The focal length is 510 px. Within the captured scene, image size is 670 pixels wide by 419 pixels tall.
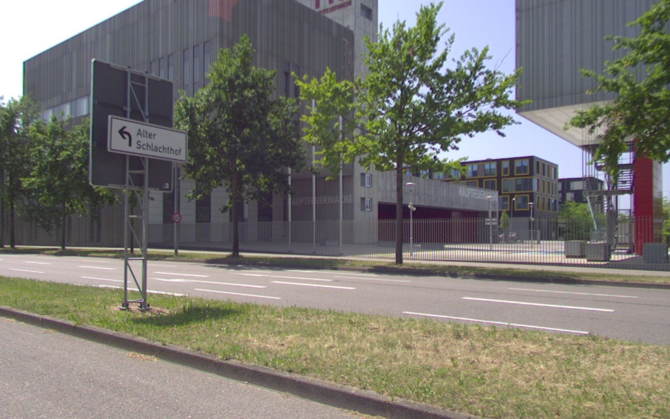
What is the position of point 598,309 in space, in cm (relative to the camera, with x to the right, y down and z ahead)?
(504, 188, 1023)

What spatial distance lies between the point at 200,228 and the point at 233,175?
503 inches

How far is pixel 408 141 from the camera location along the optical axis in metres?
21.1

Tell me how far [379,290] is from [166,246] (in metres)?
32.8

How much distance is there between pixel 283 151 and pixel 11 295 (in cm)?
2065

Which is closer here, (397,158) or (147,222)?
(397,158)

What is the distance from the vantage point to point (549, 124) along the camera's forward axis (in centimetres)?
2805

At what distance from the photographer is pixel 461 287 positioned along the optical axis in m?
14.7

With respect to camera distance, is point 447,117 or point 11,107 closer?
point 447,117

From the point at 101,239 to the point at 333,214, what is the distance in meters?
23.4

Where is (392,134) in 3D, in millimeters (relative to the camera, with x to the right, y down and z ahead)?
(2269, -2935, 20936)

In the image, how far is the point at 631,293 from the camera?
1353 cm

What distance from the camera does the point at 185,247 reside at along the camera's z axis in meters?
40.8

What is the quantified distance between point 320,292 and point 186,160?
539 cm

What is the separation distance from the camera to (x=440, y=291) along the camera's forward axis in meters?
13.4

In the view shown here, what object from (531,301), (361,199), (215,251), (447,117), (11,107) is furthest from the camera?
(361,199)

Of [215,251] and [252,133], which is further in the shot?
[215,251]

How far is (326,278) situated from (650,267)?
14107 mm

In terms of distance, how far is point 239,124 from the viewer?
1108 inches

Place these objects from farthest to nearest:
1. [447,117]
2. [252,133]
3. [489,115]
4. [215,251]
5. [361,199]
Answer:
[361,199] > [215,251] > [252,133] > [489,115] > [447,117]

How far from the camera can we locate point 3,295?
33.2 ft

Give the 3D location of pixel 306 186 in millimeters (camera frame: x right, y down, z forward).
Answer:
(-3246, -2521, 56961)

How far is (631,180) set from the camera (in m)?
35.5
